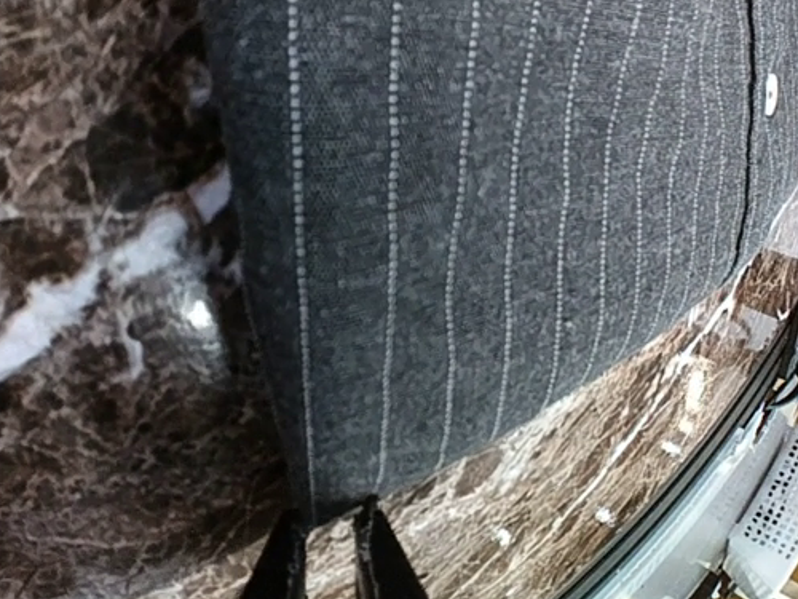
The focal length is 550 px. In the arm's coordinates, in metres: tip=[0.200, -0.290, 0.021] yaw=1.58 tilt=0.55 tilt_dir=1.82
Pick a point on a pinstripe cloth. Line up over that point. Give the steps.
Pinstripe cloth: at (495, 61)
Spot straight below the gripper: (322, 517)
Error right in the picture ≈ 0.031 m
Error up in the picture ≈ 0.081 m
Picture right, in the arm's axes = (cos(yaw), sin(yaw)) = (cos(1.58), sin(1.58)) = (-0.009, 1.000)
Picture up, in the arm's axes = (-sin(yaw), cos(yaw)) = (-1.000, -0.009)
Move = error right · picture right + error up · picture up = 0.031 · (-0.009, 1.000) + 0.081 · (-1.000, -0.009) = (-0.081, 0.030) m
Goal = tip + move = (0.200, -0.290) + (-0.081, 0.030) = (0.119, -0.260) m
Distance to move = √((-0.081)² + 0.030²) = 0.086 m
Lined up already (within 0.02 m)? 0.086 ≥ 0.02, so no
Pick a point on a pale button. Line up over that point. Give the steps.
Pale button: at (771, 77)
Spot straight below the gripper: (322, 517)
Error right in the picture ≈ 0.178 m
Error up in the picture ≈ 0.087 m
Picture right, in the arm's axes = (cos(yaw), sin(yaw)) = (cos(1.58), sin(1.58)) = (-0.009, 1.000)
Picture up, in the arm's axes = (-sin(yaw), cos(yaw)) = (-1.000, -0.009)
Move = error right · picture right + error up · picture up = 0.178 · (-0.009, 1.000) + 0.087 · (-1.000, -0.009) = (-0.089, 0.177) m
Goal = tip + move = (0.200, -0.290) + (-0.089, 0.177) = (0.111, -0.113) m
Distance to move = √((-0.089)² + 0.177²) = 0.198 m
Lined up already (within 0.02 m)? 0.198 ≥ 0.02, so no
